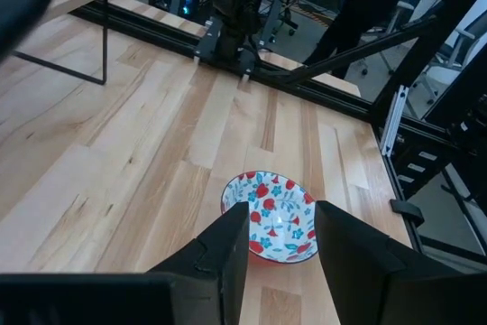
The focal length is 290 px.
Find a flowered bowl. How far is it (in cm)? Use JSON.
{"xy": [280, 203], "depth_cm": 37.1}
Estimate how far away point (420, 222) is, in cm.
48.2
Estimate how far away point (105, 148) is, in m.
0.37
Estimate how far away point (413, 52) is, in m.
0.57
